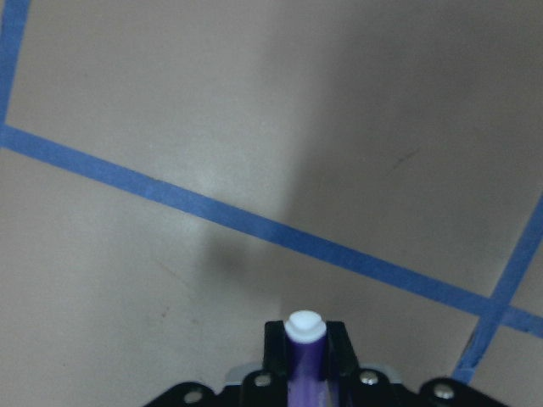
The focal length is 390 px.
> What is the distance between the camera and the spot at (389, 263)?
~0.182 metres
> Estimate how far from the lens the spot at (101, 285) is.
~0.184 metres
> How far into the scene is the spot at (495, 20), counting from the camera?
~0.160 metres
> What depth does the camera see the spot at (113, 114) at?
~0.168 metres
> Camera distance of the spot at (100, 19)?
~0.160 metres
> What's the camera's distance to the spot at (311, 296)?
~0.185 metres
